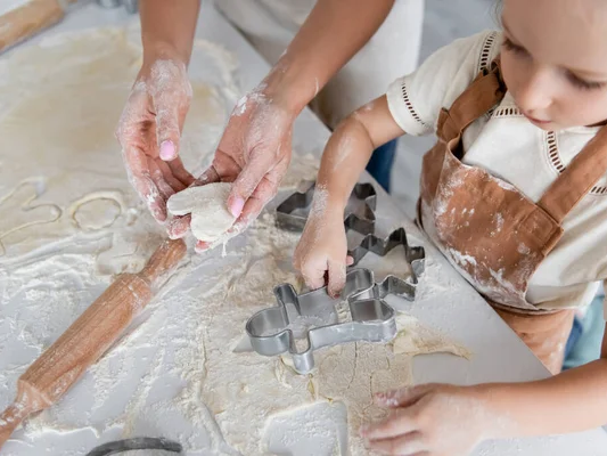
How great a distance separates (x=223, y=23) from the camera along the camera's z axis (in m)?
1.31

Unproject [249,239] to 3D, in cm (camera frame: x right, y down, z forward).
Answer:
(-8, 2, 92)

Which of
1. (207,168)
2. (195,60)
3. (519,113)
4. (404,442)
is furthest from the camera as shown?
(195,60)

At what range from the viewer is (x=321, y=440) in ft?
2.29

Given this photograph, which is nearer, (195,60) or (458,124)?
(458,124)

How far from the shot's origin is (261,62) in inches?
48.3

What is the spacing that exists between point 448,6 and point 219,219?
6.99 feet

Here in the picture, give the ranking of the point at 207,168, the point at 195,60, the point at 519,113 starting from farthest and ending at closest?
the point at 195,60, the point at 207,168, the point at 519,113

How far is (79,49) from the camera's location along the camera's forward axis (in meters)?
1.29

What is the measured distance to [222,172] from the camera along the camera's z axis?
0.95 metres

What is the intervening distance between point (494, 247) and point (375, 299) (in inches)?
8.0

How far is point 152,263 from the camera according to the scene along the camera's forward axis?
86 centimetres

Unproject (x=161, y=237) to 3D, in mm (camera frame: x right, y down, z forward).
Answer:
(-216, 15, 936)

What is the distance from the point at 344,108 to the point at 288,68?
32cm

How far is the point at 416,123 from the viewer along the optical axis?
94 cm

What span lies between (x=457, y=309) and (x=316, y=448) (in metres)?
0.26

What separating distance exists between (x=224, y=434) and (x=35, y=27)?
101cm

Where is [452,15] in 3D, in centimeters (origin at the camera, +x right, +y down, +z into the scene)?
(63, -89, 256)

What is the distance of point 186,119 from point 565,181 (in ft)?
2.18

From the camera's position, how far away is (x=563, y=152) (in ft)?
2.54

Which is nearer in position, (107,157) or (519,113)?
(519,113)

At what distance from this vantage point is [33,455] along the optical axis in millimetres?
713

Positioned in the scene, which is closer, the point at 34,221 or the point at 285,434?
the point at 285,434
